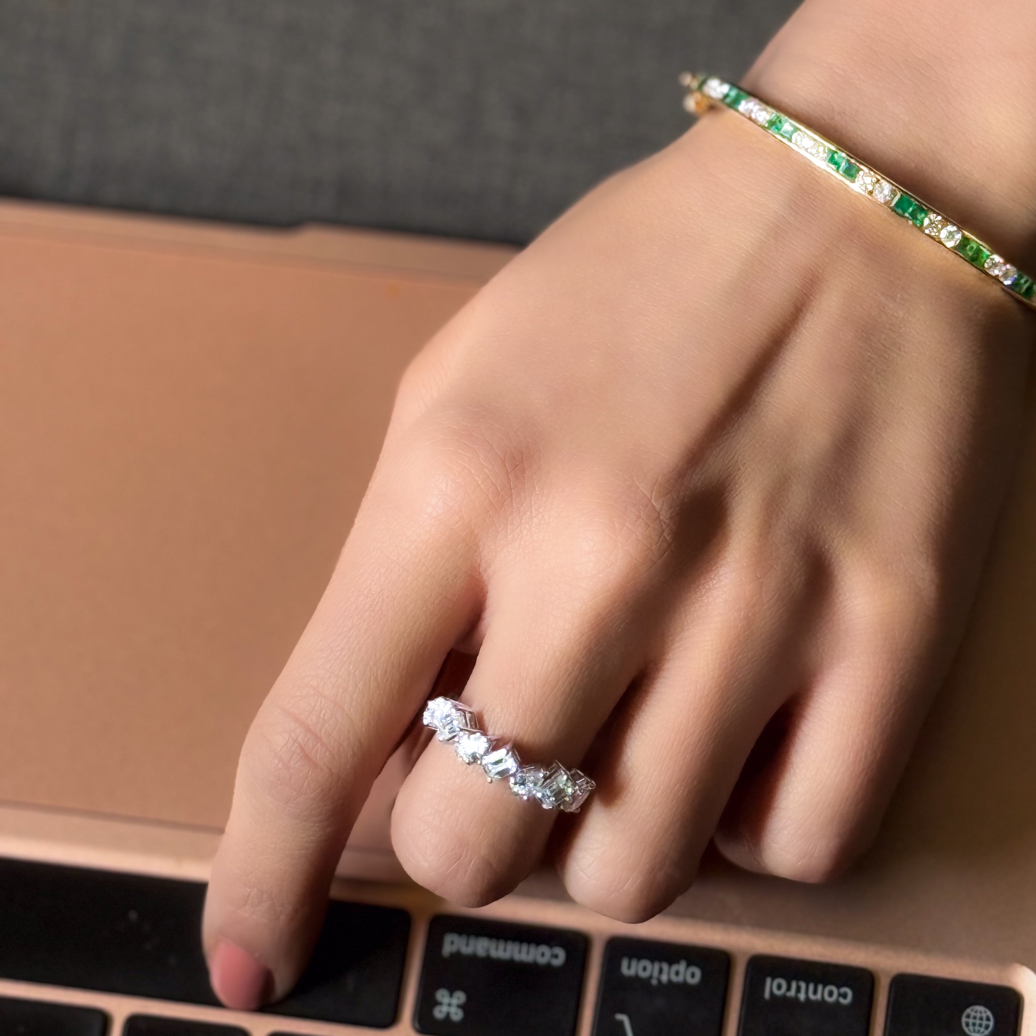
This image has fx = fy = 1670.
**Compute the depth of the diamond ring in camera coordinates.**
206 mm

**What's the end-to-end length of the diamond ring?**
23 mm

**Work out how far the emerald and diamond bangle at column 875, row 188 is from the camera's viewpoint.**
217 mm

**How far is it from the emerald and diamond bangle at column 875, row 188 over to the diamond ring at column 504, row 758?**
87 mm

